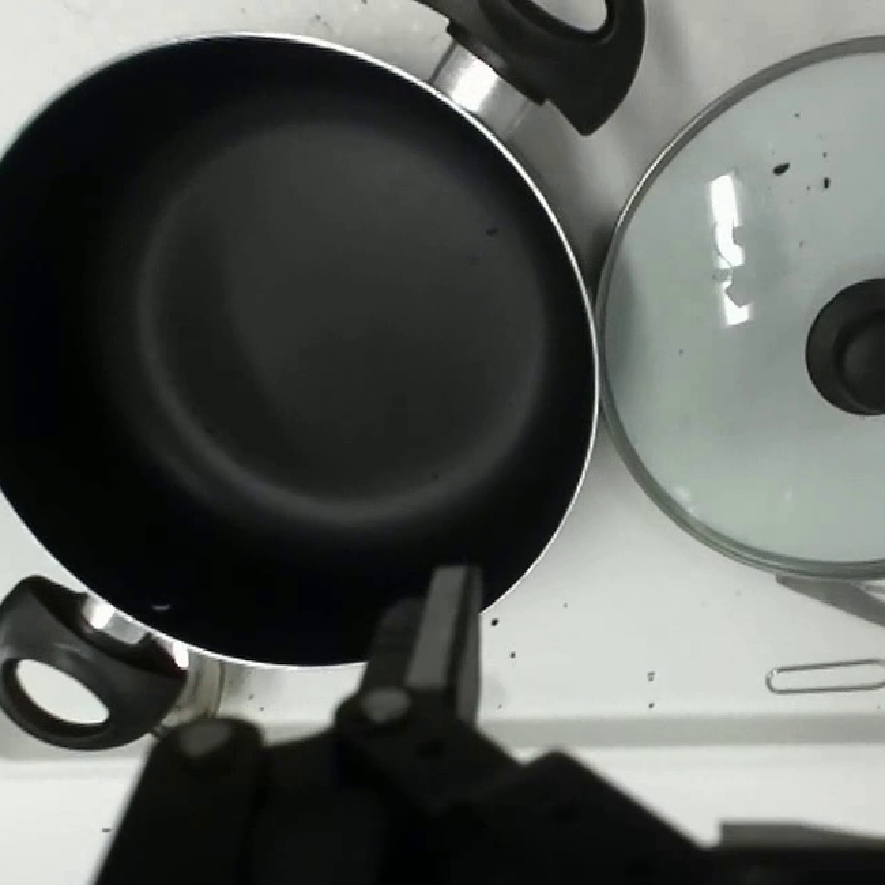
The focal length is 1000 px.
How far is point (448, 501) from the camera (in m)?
0.498
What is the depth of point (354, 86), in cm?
41.5
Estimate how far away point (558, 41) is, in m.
0.332
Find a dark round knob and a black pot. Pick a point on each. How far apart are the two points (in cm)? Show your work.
Dark round knob: pixel (877, 338), depth ~ 42.5 cm
Black pot: pixel (278, 328), depth ~ 47.9 cm
Offset across the image ~ 27.0 cm
Depth offset = 47.9 - 42.5 = 5.4 cm
Total distance = sqrt(offset across the image**2 + depth offset**2) = sqrt(27.0**2 + 5.4**2) = 27.5 cm
